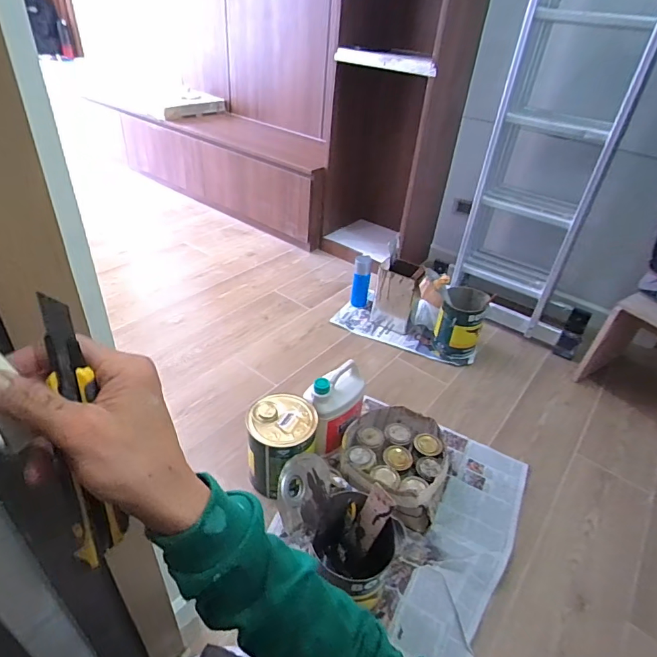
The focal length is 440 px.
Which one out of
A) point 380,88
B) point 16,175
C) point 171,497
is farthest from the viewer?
point 380,88

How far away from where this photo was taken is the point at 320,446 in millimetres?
1097

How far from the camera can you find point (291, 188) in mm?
2025

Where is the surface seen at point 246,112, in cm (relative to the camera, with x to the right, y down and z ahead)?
(-49.0, -128.1, 260.6)

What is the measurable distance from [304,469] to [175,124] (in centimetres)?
231.0

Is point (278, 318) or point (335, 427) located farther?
point (278, 318)

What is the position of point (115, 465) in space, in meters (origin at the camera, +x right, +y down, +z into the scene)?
(-0.116, 0.075, 0.239)

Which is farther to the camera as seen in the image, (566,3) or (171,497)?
(566,3)

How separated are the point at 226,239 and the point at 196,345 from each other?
80.5 centimetres

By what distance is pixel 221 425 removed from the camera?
4.228ft

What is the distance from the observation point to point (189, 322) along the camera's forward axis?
5.352 feet

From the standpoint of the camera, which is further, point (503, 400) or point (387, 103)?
point (387, 103)

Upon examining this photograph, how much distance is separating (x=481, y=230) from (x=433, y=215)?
38.7cm

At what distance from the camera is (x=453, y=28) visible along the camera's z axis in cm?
142.1

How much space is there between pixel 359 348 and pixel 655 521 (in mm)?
998

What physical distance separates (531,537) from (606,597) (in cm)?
17.8

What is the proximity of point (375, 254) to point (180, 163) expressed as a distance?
1.32 meters

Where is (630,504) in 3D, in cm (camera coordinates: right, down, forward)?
(83.0, 48.4, 120.6)

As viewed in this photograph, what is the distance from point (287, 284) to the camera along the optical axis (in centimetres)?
191.2

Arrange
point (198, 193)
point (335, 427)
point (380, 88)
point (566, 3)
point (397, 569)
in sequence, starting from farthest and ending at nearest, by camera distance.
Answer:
point (198, 193) > point (380, 88) > point (566, 3) > point (335, 427) > point (397, 569)

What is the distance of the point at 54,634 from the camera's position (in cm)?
54.0

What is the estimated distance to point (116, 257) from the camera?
6.658 ft

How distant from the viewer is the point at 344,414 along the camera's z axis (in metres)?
1.10
